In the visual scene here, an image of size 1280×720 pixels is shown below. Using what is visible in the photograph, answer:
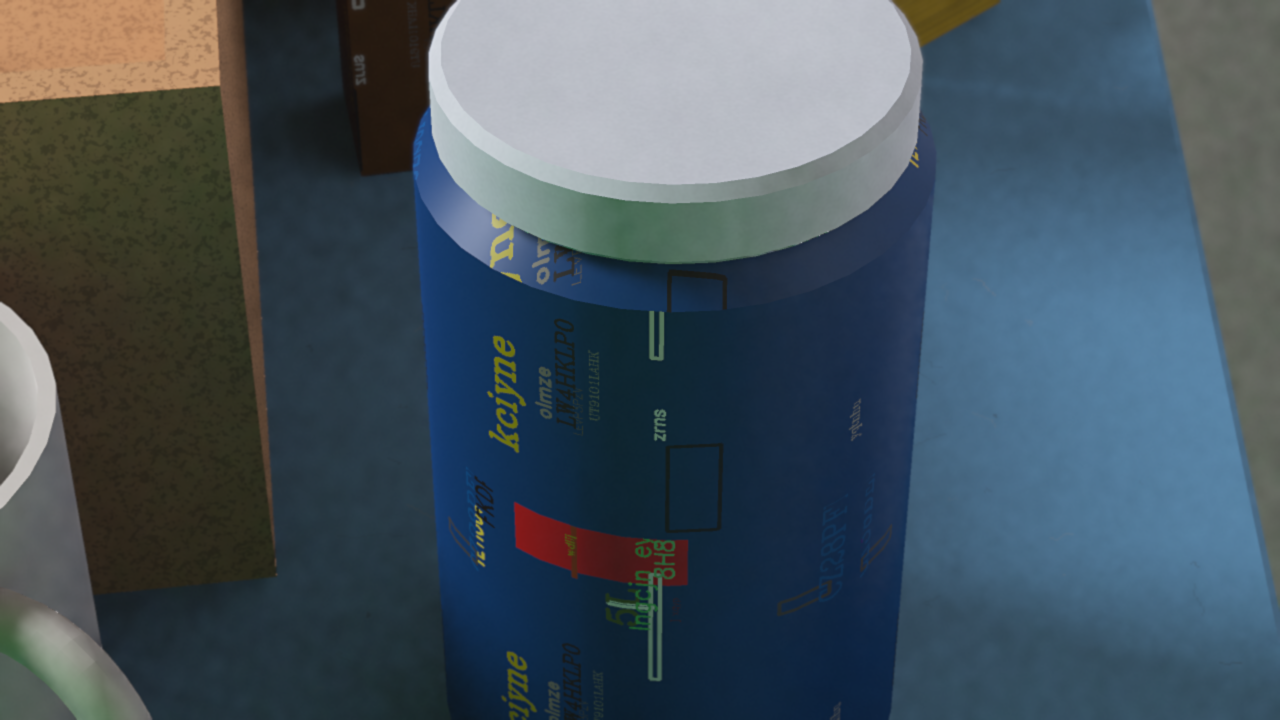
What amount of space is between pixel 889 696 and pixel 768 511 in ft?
0.271

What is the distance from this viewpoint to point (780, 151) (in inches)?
16.53

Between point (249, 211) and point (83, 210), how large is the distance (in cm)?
11.2

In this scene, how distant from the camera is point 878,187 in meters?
0.431

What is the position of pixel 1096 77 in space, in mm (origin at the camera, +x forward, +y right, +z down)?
(705, 116, -72)

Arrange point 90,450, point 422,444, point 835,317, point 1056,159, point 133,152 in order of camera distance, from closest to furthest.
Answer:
point 835,317 → point 133,152 → point 90,450 → point 422,444 → point 1056,159

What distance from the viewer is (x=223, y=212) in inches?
19.91

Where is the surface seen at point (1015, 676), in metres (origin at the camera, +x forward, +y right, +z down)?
(0.543, 0.073, 0.062)

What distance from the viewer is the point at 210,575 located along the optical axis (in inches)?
22.13

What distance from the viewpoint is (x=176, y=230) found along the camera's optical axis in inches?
19.95

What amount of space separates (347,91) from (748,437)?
0.269 m

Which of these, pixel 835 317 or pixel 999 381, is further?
pixel 999 381

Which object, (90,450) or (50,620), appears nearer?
(50,620)

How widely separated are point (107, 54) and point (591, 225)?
321 mm

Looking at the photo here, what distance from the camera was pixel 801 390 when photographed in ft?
1.438

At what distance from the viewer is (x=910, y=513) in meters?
0.579

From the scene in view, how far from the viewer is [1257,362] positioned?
865 mm
